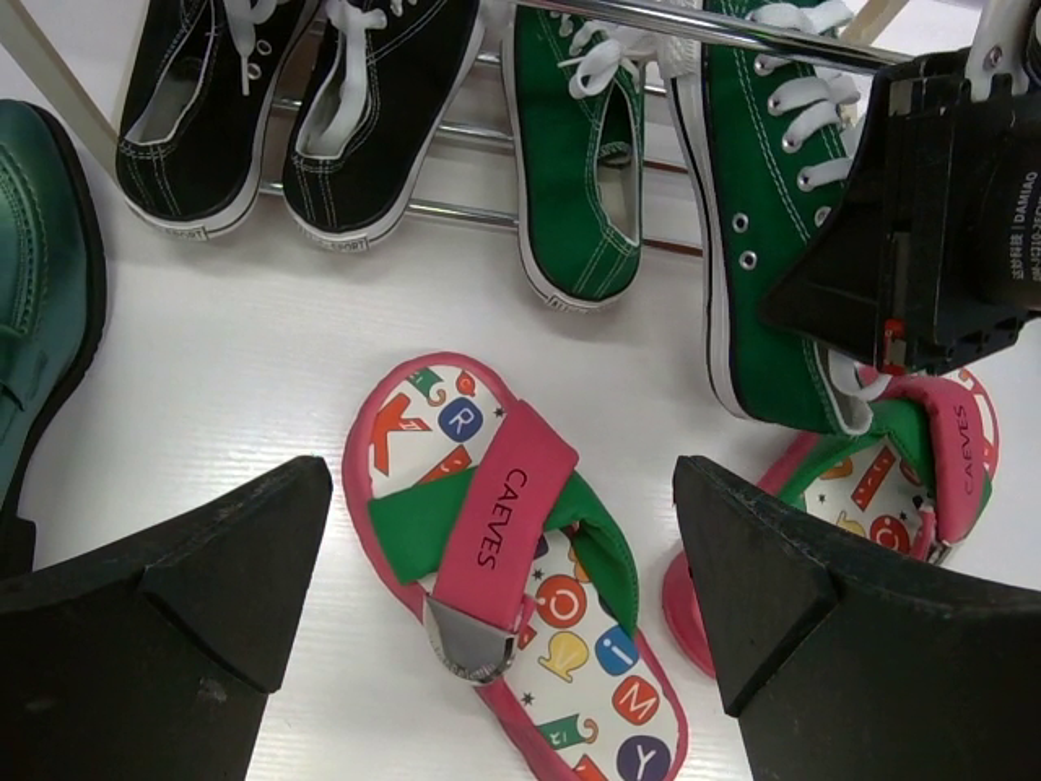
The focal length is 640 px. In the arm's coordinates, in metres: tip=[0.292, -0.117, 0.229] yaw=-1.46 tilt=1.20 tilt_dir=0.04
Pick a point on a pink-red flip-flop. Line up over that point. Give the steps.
Pink-red flip-flop: at (505, 554)
Going straight down, the gripper lands at: (455, 532)
Error right in the image ≈ 0.021 m
Error up in the image ≈ -0.009 m
Image right, in the arm's axes = (cos(yaw), sin(yaw)) = (cos(-1.46), sin(-1.46)) = (0.111, -0.994)
Image up, in the arm's axes = (-sin(yaw), cos(yaw)) = (0.994, 0.111)
Move = error right × image right + error up × image up = 0.021 × (0.111, -0.994) + (-0.009) × (0.994, 0.111) = (-0.007, -0.022) m
New position = tip + move = (0.292, -0.117) + (-0.007, -0.022) = (0.285, -0.139) m
Length of the move = √((-0.007)² + (-0.022)²) = 0.023 m
Lined up before the move (within 0.02 m)? 0.023 ≥ 0.02, so no
